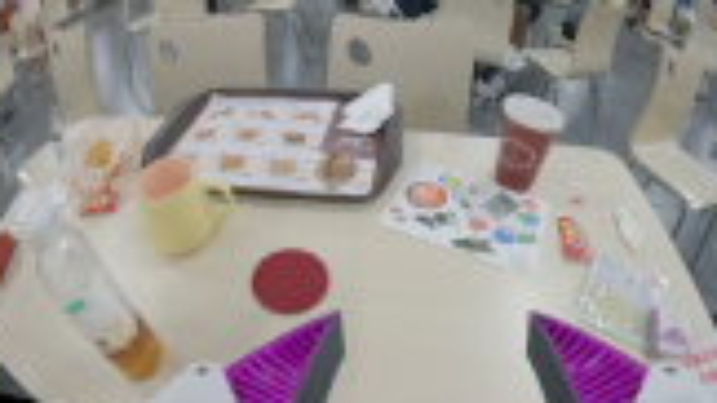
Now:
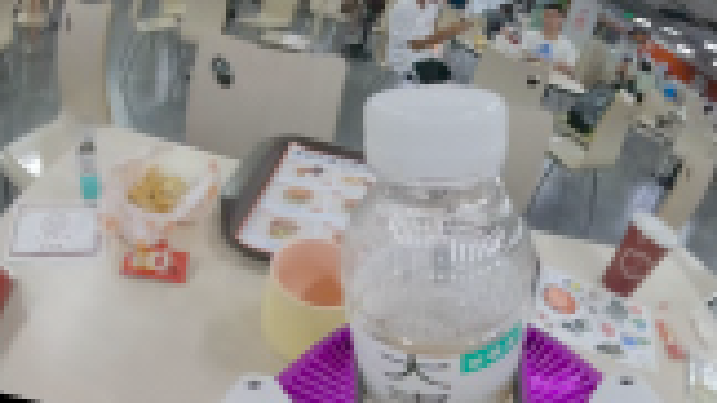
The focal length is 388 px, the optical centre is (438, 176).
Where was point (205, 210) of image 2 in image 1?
[135, 159]
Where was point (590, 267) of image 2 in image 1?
[485, 163]
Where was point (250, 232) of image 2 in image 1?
hidden
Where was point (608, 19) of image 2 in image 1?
out of view
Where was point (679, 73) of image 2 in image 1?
out of view
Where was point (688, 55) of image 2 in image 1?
out of view
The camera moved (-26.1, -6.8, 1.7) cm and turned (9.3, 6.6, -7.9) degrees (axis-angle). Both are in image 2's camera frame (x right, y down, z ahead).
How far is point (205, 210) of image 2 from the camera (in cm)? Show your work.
Same point in image 1: (135, 159)
Lens distortion: too large to triangulate
Depth by eye ≈ 42.5 cm
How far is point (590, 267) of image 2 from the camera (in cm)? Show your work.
Same point in image 1: (485, 163)
Lens distortion: too large to triangulate
Depth by eye ≈ 60.9 cm
